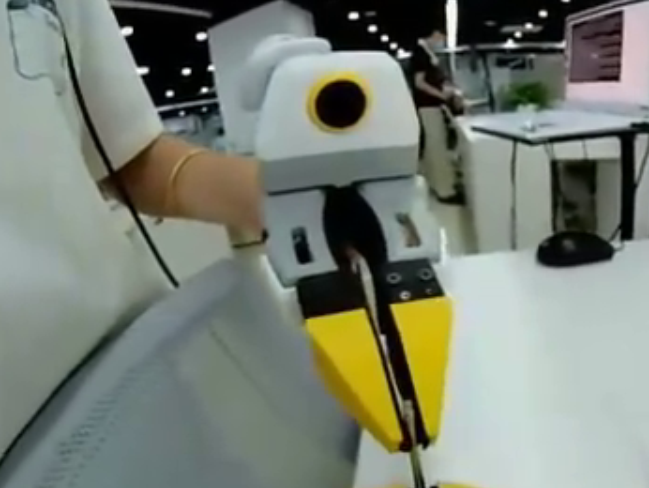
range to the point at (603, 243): 430 mm
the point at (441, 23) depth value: 4861 mm
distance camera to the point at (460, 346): 349 mm
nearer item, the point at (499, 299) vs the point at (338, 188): The point at (338, 188)
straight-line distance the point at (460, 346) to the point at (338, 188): 236 mm
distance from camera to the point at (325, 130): 169 mm
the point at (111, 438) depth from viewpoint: 178 mm
